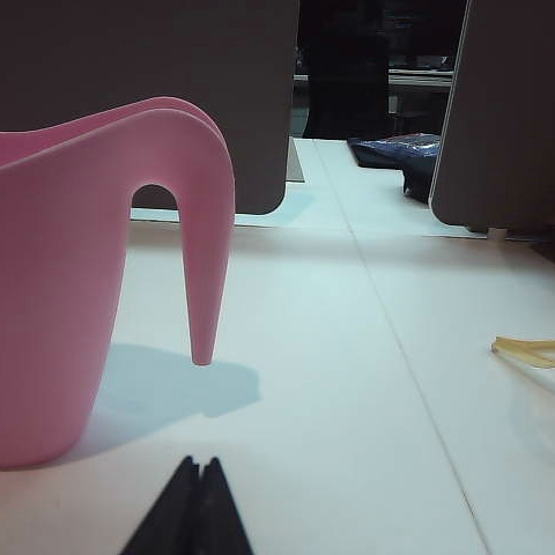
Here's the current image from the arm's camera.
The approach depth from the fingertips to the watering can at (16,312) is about 139 millimetres.
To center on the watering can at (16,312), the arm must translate left.
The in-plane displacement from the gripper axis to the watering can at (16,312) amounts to 105 millimetres left and 63 millimetres down.
